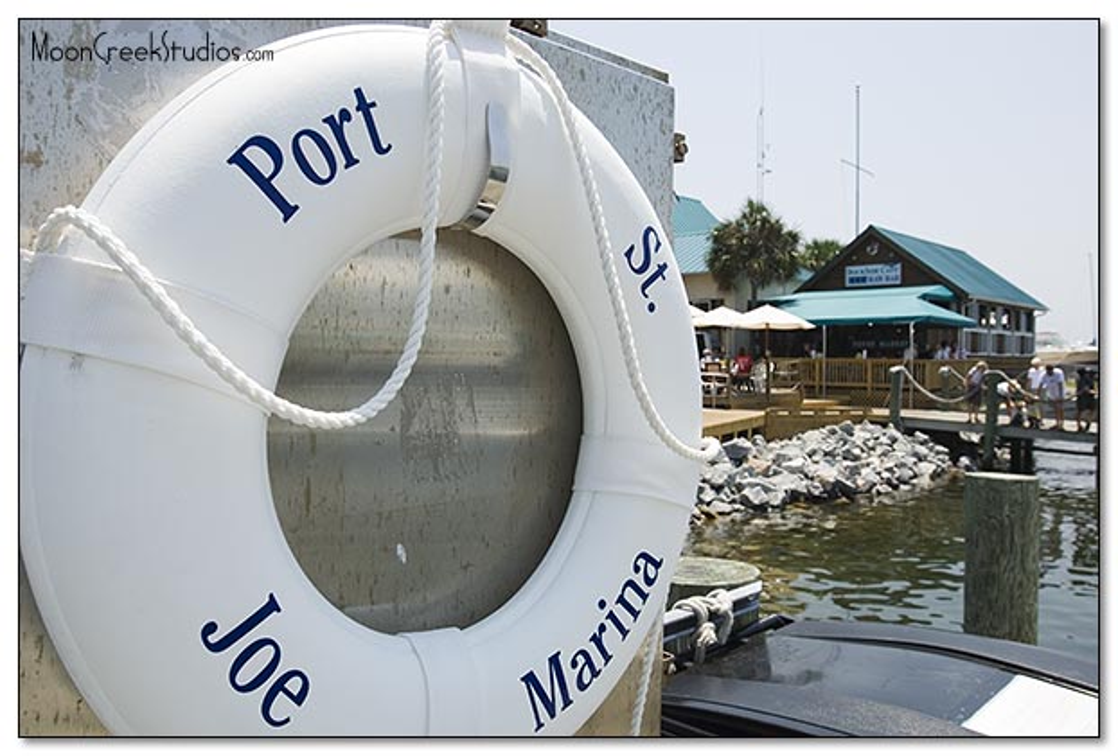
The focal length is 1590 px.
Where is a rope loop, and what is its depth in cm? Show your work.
Position in the image: (709, 620)
Endpoints: (700, 663), (714, 589)
Size in pixels = √((714 − 700)² + (663 − 589)²) = 75 px
True size ≈ 22.9 cm
Depth = focal length × true size / size in pixels = 1590 × 22.9 / 75 = 485.5 cm
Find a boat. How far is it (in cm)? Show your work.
Position in the image: (870, 681)
Endpoints: (669, 674), (1097, 692)
Size in pixels = √((1097 − 669)² + (692 − 674)²) = 428 px
True size ≈ 125.0 cm
Depth = focal length × true size / size in pixels = 1590 × 125.0 / 428 = 464.4 cm
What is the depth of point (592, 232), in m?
3.678
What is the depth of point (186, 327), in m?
3.103
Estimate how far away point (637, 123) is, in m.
4.154
